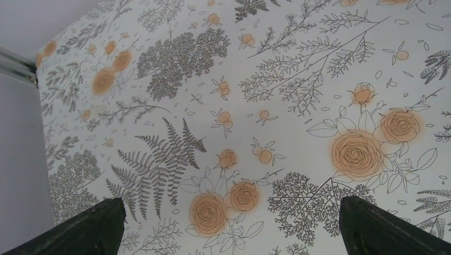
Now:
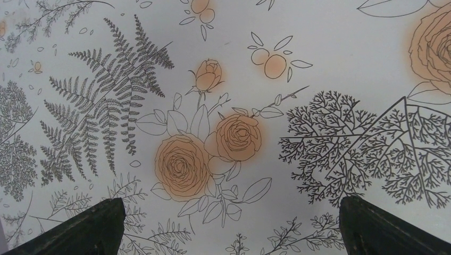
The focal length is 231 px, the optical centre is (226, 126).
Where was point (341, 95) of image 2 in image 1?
[300, 174]
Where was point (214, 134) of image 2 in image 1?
[229, 193]
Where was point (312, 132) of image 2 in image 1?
[286, 194]
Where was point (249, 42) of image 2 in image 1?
[251, 142]
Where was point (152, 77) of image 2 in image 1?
[192, 156]
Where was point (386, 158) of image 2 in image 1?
[324, 210]
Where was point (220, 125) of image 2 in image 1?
[233, 188]
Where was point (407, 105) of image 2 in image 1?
[332, 182]
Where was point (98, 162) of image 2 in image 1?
[147, 209]
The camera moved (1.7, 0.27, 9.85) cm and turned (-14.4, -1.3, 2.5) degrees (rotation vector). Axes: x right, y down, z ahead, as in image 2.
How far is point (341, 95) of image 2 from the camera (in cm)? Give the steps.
In image 1: (300, 174)
Lens distortion: small
Without the rotation = (300, 174) rotated by (14.4, 1.3, -2.5) degrees = (305, 112)
Disparity in x = 305 - 341 = -36 px
Pixels from centre = 305 - 226 = 79 px
Depth = (focal length * move right - pixels from centre * move ahead) / disparity = (231 * 1.7 - 79 * 9.85) / (-36) = (392.7 - 778.15) / (-36) = -385.45 / (-36) = 10.7 cm
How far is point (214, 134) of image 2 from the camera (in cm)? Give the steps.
In image 1: (229, 193)
Lens distortion: small
Without the rotation = (229, 193) rotated by (14.4, 1.3, -2.5) degrees = (236, 133)
Disparity in x = 236 - 214 = 22 px
Pixels from centre = 236 - 226 = 10 px
Depth = (focal length * move right - pixels from centre * move ahead) / disparity = (231 * 1.7 - 10 * 9.85) / 22 = (392.7 - 98.5) / 22 = 294.2 / 22 = 13.4 cm
